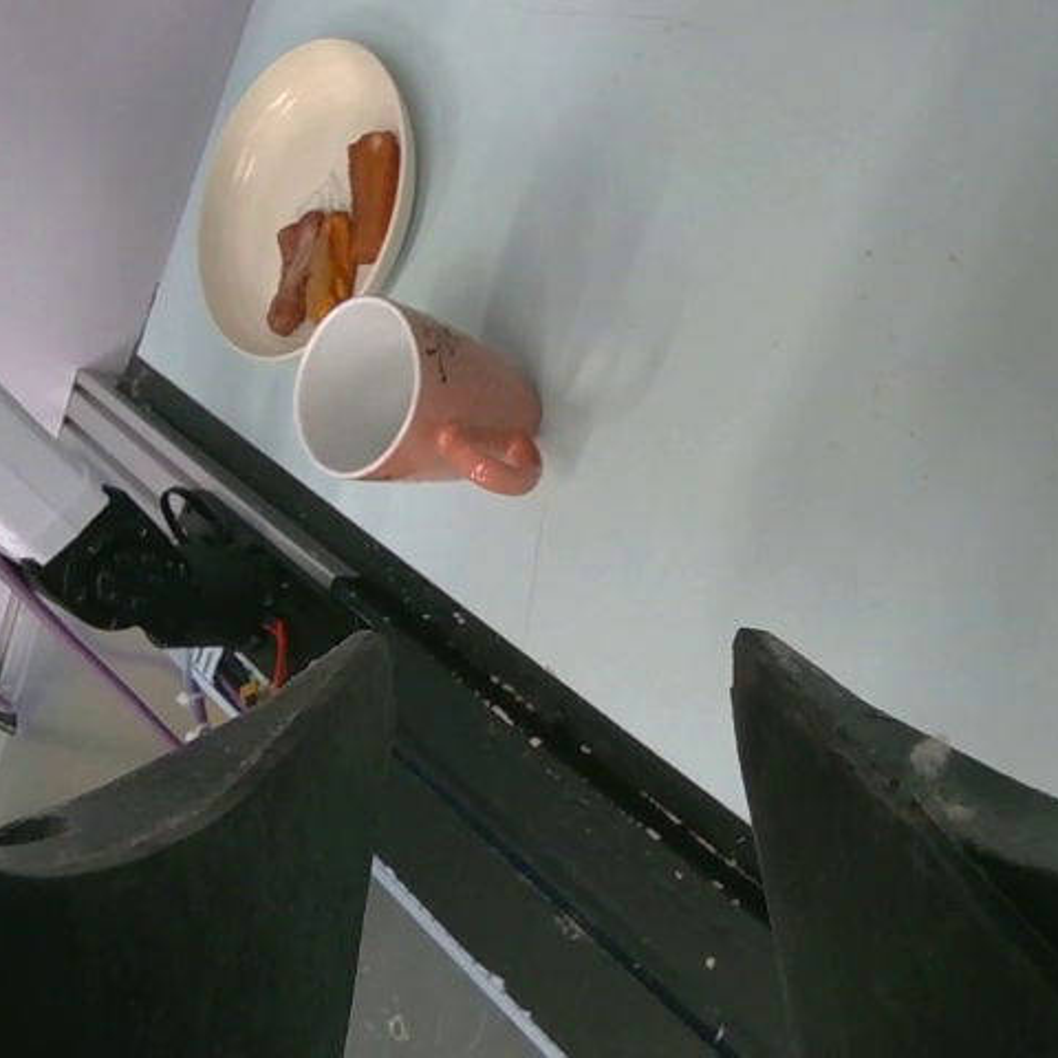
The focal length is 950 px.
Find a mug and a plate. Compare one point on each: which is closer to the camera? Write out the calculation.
Mug: at (417, 408), depth ≈ 39.7 cm
Plate: at (320, 98), depth ≈ 59.6 cm
Compare the depths: 39.7 < 59.6
Answer: mug
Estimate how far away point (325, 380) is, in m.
0.449
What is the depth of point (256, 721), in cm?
10.2
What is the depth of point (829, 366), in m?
0.396
